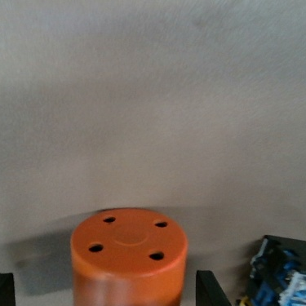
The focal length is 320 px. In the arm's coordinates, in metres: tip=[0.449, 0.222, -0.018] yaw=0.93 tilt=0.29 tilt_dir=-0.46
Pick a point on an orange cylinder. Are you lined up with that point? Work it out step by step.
Orange cylinder: at (129, 267)
Going straight down, the gripper lands at: (106, 279)
Error right in the picture ≈ 0.010 m
Error up in the picture ≈ 0.041 m
Picture right, in the arm's axes = (cos(yaw), sin(yaw)) = (cos(0.93), sin(0.93)) = (0.598, 0.802)
Picture up, in the arm's axes = (-sin(yaw), cos(yaw)) = (-0.802, 0.598)
Move = error right × picture right + error up × picture up = 0.010 × (0.598, 0.802) + 0.041 × (-0.802, 0.598) = (-0.027, 0.033) m
Goal = tip + move = (0.449, 0.222) + (-0.027, 0.033) = (0.422, 0.255) m
Distance to move = √((-0.027)² + 0.033²) = 0.043 m
Lined up (within 0.02 m)? 0.043 ≥ 0.02, so no
